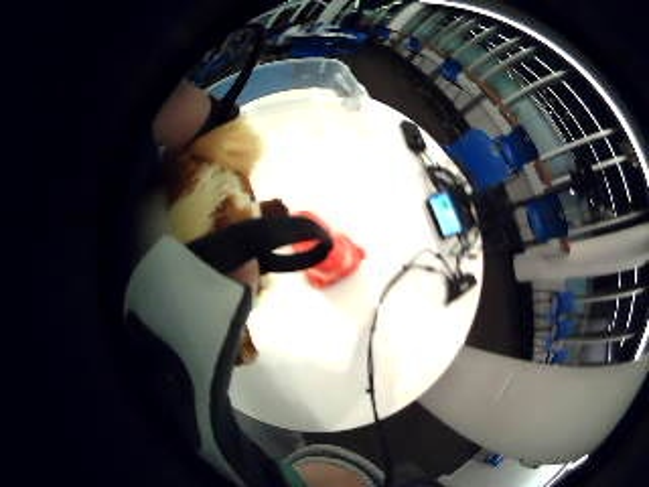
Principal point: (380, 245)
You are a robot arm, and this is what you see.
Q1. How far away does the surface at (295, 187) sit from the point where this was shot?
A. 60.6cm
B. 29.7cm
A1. B.

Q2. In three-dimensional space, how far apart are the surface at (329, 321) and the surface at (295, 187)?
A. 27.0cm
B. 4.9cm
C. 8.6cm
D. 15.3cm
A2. A.

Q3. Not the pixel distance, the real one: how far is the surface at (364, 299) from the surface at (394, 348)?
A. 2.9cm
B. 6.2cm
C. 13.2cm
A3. C.

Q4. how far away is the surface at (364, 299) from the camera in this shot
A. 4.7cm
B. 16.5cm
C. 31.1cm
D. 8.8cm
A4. C.

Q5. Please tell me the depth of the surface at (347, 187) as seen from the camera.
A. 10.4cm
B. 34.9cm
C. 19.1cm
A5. B.

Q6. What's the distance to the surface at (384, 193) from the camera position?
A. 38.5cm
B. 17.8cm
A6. A.

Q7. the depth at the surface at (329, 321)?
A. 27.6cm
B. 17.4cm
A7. A.

